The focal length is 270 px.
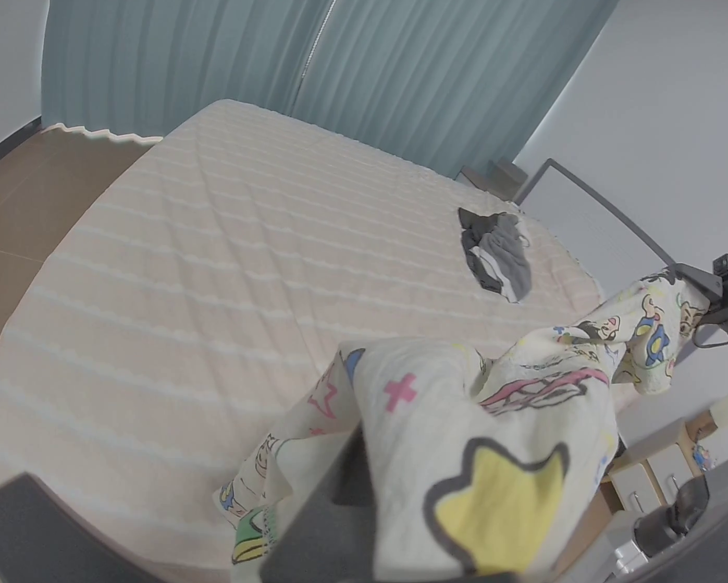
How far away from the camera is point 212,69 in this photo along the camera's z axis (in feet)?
3.44

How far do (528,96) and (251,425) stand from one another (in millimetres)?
2274

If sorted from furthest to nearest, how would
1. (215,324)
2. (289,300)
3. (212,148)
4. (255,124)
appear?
(255,124)
(212,148)
(289,300)
(215,324)

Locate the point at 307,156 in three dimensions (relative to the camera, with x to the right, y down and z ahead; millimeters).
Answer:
(-216, -484, 908)

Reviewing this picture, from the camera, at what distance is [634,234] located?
97.1 cm

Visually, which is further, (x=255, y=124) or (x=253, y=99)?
(x=253, y=99)

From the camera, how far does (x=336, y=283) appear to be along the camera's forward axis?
53.8 centimetres

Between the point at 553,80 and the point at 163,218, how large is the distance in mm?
2360

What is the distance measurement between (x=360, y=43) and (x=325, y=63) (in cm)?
21.9

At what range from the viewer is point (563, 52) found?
1106 mm

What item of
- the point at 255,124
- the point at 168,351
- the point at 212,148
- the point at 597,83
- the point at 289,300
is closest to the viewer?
the point at 168,351

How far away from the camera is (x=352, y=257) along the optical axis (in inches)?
24.24

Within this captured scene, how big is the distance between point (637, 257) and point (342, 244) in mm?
1487

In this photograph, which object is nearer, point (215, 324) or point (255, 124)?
point (215, 324)

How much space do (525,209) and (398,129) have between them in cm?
106.8

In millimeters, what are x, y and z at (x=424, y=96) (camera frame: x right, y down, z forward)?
(345, -1181, 1350)

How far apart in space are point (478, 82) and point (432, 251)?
1.39 meters

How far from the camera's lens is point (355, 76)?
3.999ft

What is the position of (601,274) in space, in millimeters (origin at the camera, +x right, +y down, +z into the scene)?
(1298, -60, 1144)

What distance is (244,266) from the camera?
1.551 feet

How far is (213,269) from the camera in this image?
0.44 meters

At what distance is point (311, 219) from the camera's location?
654mm
